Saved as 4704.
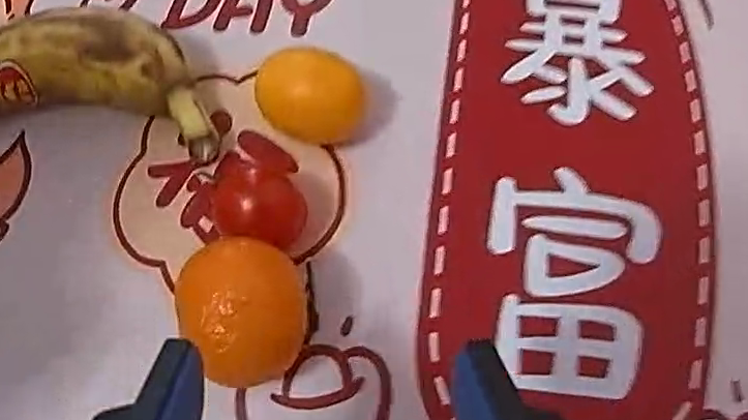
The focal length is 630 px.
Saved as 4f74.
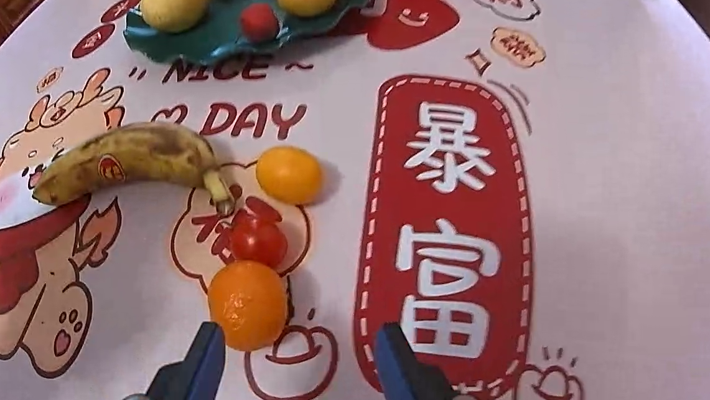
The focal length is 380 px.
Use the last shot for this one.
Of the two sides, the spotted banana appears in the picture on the left.
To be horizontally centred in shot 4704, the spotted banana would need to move right.
